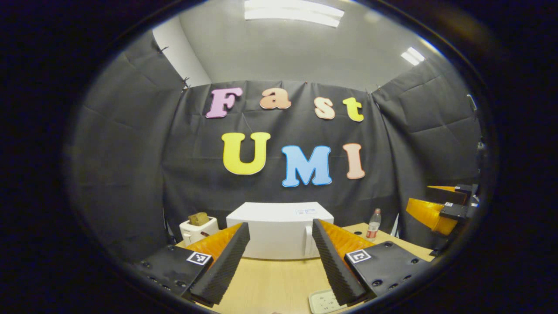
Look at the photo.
camera-to-bottle located at (373, 224) distance:
526 mm
the point at (356, 114) distance to camera:
1061 mm
the point at (169, 173) z distance from camera:
795 mm
